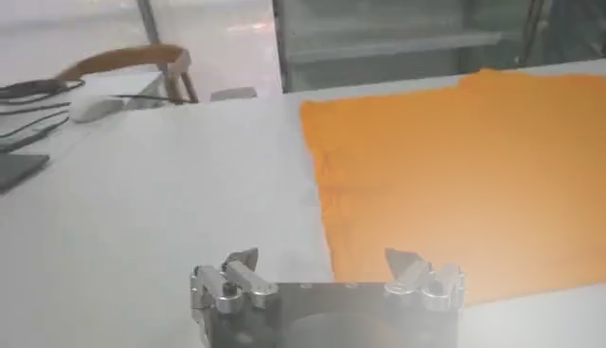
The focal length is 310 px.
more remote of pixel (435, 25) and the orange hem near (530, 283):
Pixel (435, 25)
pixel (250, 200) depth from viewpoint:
0.346 m
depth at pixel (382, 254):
0.262 m
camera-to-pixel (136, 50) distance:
1.579 m
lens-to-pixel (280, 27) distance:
1.127 m
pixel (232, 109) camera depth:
0.600 m
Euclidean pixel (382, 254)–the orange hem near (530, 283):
0.108 m
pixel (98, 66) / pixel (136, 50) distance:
0.199 m
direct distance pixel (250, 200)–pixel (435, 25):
1.593 m
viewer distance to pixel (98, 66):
1.520 m
